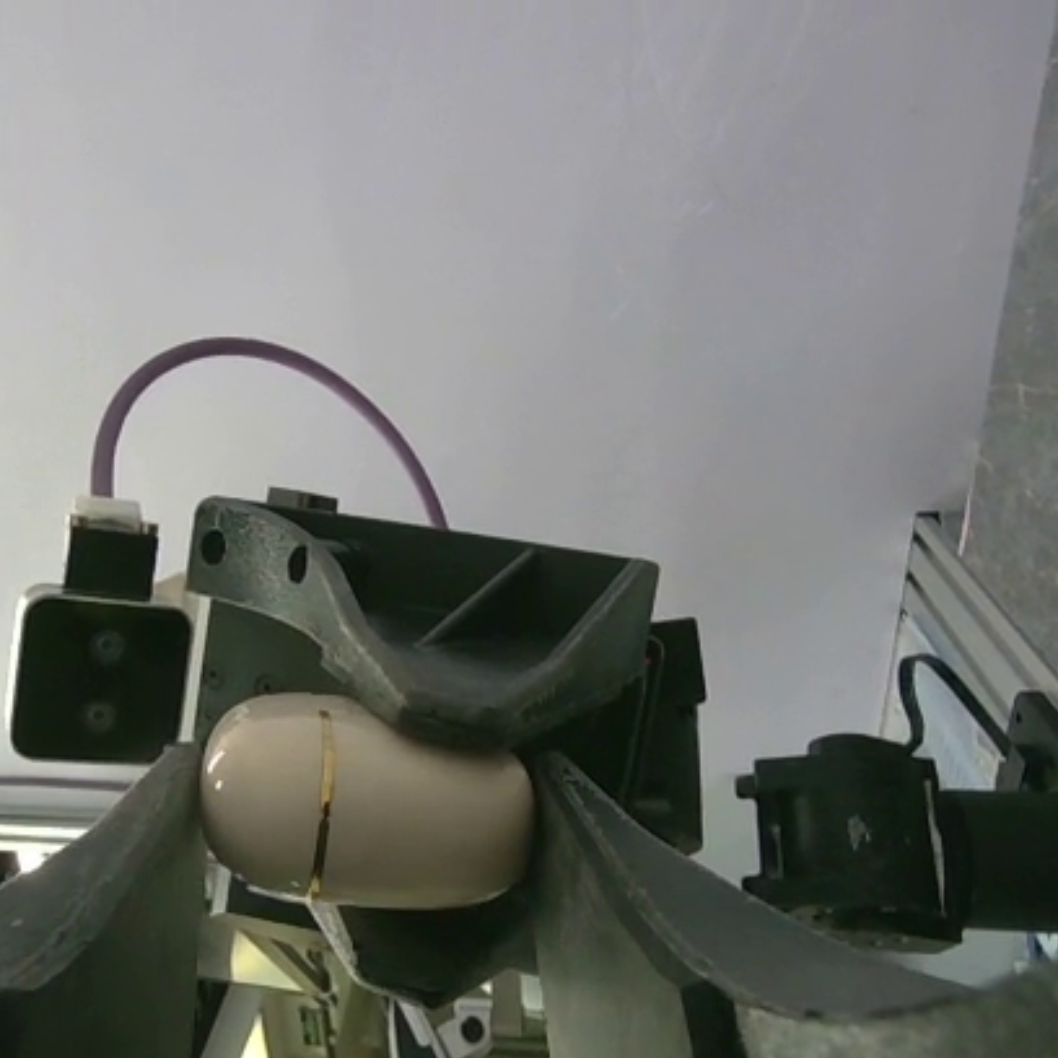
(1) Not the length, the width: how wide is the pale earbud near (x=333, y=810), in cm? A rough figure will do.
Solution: 2 cm
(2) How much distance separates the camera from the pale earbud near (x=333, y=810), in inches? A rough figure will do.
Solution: 5 in
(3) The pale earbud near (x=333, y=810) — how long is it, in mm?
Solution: 42 mm
